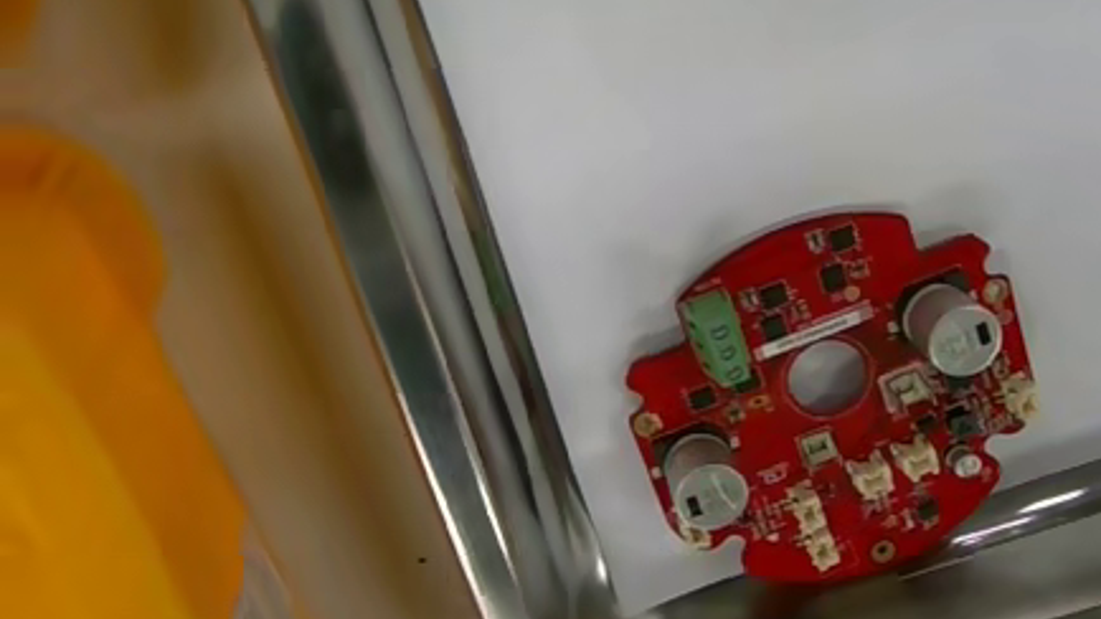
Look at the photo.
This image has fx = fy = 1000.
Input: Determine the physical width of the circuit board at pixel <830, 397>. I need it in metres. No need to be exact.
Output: ~0.09 m
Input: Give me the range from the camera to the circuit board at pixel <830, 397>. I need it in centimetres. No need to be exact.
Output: ~23 cm
